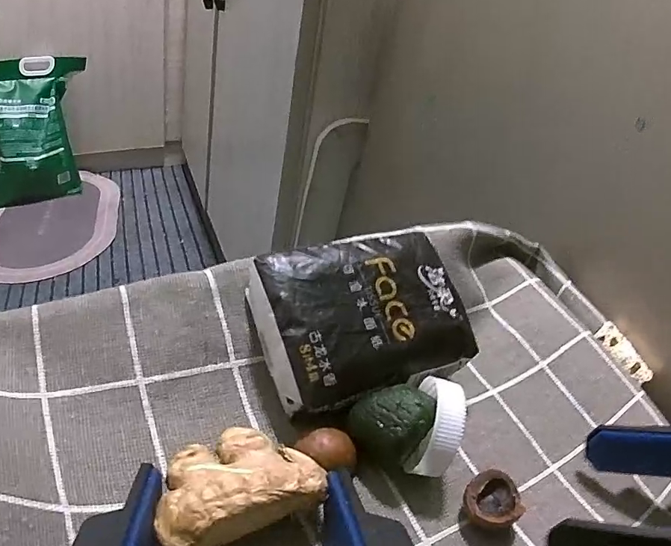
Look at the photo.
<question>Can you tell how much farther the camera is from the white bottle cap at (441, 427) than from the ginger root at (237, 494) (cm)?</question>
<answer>Around 2.7 centimeters, I think.</answer>
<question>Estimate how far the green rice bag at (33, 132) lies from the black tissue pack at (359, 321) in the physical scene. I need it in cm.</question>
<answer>Somewhere around 121.4 centimeters.</answer>
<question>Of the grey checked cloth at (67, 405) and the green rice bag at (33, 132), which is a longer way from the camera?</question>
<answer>The green rice bag is the more distant one.</answer>
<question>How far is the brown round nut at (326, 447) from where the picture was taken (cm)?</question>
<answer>Maybe 13.1 centimeters.</answer>
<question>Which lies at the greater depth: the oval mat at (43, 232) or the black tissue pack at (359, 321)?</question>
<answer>That would be the oval mat.</answer>
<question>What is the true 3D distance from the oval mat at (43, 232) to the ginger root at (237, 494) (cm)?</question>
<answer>My estimate is 109.6 centimeters.</answer>
